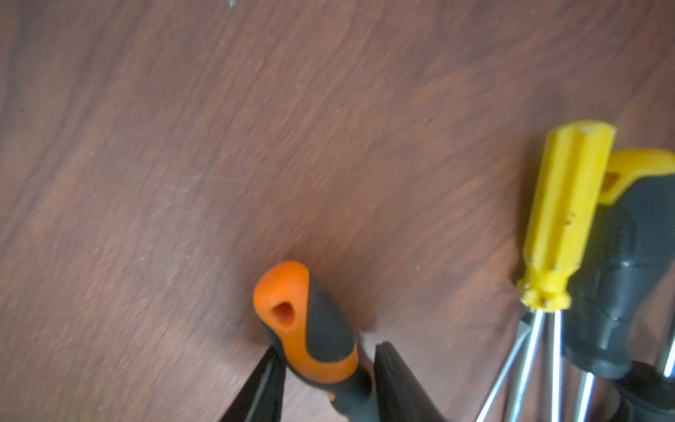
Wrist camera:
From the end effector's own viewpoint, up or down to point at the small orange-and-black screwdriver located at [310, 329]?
up

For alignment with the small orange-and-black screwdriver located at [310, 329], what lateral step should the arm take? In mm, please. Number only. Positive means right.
-7

